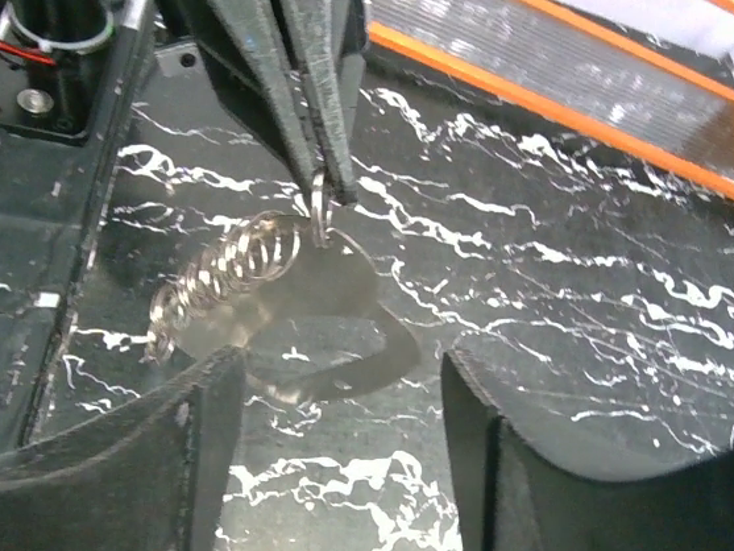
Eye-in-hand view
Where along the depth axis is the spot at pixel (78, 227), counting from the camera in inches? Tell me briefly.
Looks like 14.2 inches.
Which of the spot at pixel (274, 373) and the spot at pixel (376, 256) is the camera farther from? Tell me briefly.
The spot at pixel (376, 256), I'd say.
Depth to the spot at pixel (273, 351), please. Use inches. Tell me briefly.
Around 14.2 inches.
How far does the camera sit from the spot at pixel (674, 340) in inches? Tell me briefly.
The depth is 19.1 inches.
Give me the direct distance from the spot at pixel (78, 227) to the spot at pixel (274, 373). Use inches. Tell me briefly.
About 6.1 inches, straight-line.
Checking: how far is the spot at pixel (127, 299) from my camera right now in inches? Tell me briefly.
Roughly 13.6 inches from the viewpoint.
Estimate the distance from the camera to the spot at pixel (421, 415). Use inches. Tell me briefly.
14.7 inches or so.
